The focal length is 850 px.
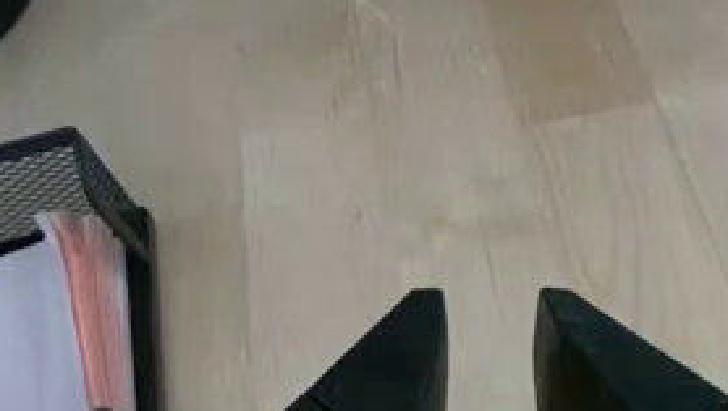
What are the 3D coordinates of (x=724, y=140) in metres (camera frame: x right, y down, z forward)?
(0.115, -0.021, 0.263)

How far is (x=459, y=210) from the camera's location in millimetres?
265

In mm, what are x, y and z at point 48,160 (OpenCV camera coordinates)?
(-91, -13, 250)

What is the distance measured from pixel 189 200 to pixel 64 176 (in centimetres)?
4.3

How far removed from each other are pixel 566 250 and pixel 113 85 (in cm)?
17.5

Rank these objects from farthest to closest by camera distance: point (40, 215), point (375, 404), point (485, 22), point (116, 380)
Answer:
point (485, 22) → point (40, 215) → point (116, 380) → point (375, 404)

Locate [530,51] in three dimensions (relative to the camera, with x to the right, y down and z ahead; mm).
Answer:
(59, -54, 294)

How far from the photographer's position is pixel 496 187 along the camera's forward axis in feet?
0.875

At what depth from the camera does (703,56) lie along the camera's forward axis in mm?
282

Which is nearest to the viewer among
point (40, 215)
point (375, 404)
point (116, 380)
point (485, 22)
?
point (375, 404)

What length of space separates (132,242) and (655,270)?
157mm

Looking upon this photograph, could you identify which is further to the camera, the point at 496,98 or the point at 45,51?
the point at 45,51

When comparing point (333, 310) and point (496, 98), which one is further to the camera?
point (496, 98)

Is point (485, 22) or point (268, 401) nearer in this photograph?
point (268, 401)

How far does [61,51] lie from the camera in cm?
33.0

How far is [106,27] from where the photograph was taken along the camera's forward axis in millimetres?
333

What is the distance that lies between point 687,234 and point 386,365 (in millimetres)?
191

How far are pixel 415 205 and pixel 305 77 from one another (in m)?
0.069

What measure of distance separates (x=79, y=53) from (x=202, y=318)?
129 mm

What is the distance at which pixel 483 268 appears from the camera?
0.253 meters

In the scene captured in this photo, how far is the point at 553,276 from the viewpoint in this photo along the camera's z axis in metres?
0.247

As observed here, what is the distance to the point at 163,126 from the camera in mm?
302

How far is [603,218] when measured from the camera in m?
0.255
